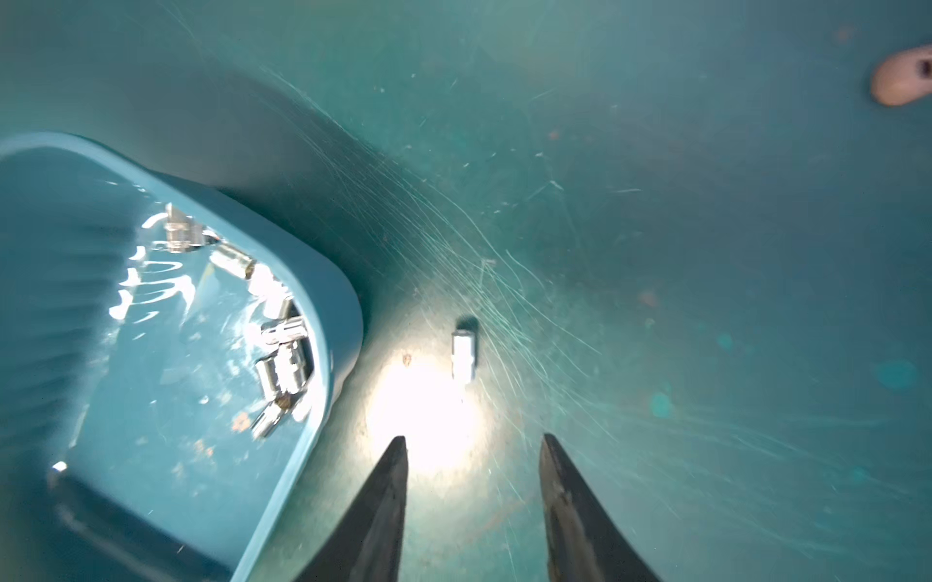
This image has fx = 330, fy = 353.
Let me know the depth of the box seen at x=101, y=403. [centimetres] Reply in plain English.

The scene depth at the box seen at x=101, y=403 is 19.9 centimetres.

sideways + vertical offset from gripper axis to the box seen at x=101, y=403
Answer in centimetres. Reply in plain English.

To line the gripper up with the box seen at x=101, y=403 in its own frame, it should move 22.3 centimetres left and 6.3 centimetres down.

